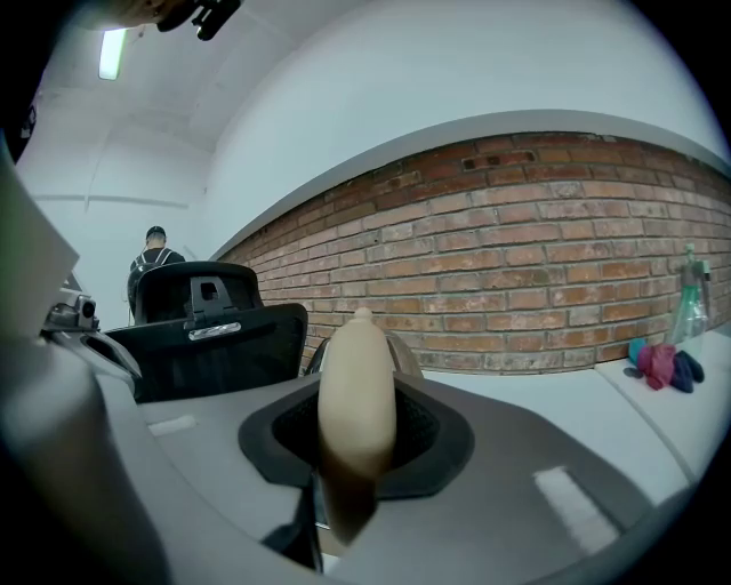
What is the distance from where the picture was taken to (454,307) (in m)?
0.471

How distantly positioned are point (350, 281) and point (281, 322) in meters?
0.320

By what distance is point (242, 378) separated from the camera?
329 mm

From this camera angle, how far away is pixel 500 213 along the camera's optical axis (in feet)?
1.270

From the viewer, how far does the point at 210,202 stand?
56.04 inches

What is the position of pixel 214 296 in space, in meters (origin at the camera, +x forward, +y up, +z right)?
(0.259, -0.020, -0.272)

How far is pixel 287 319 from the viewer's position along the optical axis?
16.43 inches

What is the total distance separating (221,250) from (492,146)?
6.021 ft

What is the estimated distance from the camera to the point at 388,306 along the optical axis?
581 mm

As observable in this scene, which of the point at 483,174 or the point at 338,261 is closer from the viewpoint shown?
the point at 483,174

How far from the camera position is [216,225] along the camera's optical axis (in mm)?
1223

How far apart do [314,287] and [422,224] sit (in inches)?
20.43

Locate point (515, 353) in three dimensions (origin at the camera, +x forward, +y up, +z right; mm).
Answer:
(376, -191, 431)

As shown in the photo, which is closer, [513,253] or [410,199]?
[513,253]

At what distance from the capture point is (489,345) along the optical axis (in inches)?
16.41

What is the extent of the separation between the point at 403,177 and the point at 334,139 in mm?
282

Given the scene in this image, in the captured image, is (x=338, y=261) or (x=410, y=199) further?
(x=338, y=261)

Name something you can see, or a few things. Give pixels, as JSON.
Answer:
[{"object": "handle", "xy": [355, 387]}]
